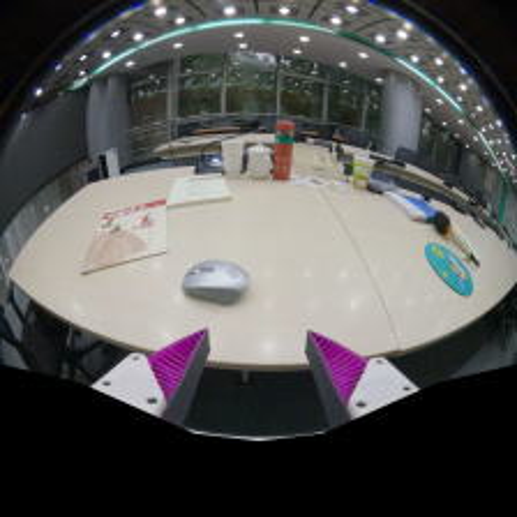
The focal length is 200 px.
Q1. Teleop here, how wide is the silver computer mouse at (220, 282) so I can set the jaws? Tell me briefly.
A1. 0.06 metres, roughly.

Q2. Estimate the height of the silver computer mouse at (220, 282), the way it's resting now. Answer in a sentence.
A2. It stands 0.03 metres high.

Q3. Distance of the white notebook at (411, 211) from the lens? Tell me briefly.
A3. 0.55 metres.

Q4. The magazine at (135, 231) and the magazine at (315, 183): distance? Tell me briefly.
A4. ~0.62 metres

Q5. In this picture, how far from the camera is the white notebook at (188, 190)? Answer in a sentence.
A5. The white notebook at (188, 190) sits about 0.58 metres away.

